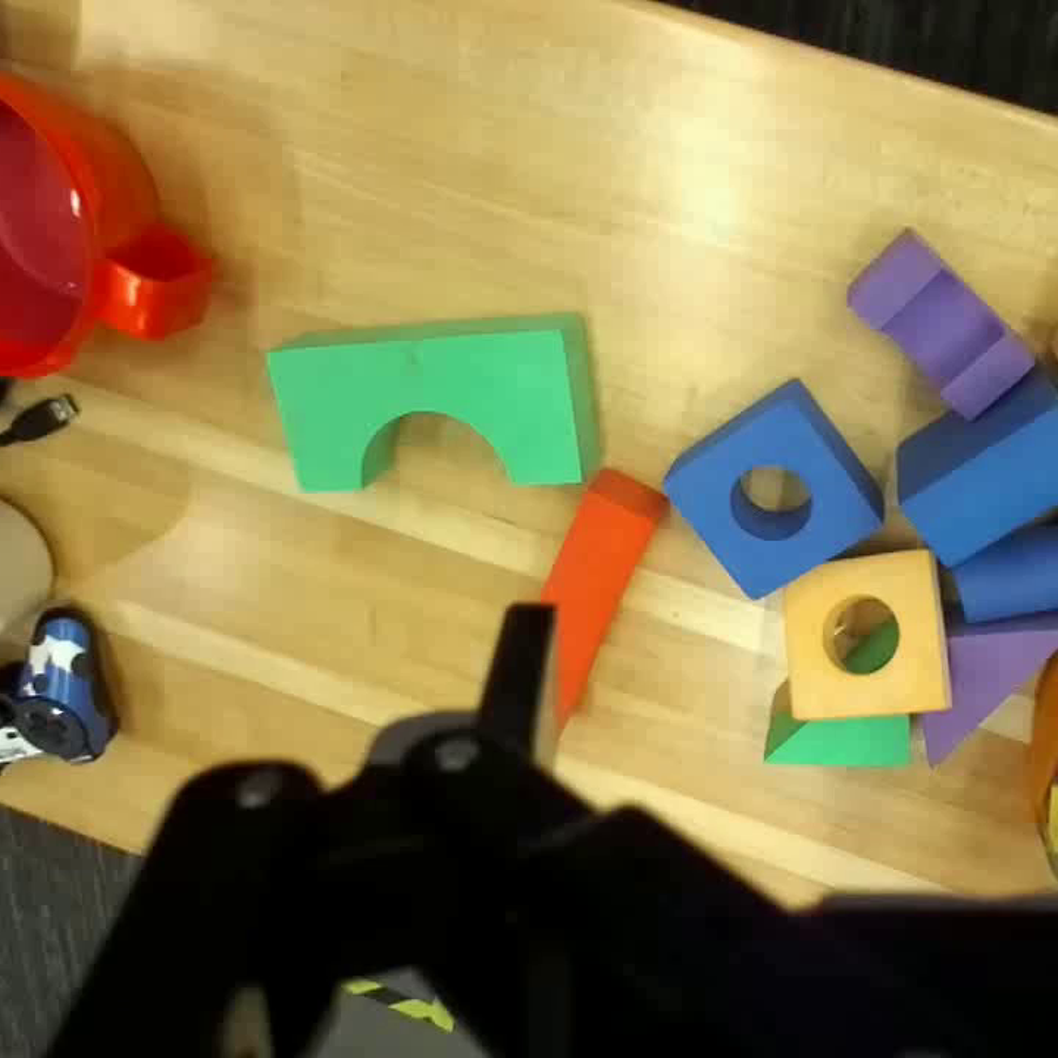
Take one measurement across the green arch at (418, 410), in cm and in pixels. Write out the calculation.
Physical size ≈ 15.6 cm
Edges: (280, 420), (592, 398)
Apparent size = √((592 − 280)² + (420 − 398)²) = 313 px
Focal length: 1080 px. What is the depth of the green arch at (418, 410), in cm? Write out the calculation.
Depth = focal length × physical size ÷ apparent size = 1080 × 15.6 ÷ 313 = 53.8 cm
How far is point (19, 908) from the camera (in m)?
2.315
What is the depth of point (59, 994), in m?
2.405
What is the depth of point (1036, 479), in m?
0.434
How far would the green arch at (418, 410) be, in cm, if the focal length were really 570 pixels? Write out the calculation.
Depth = focal length × physical size ÷ apparent size = 570 × 15.6 ÷ 313 = 28.4 cm
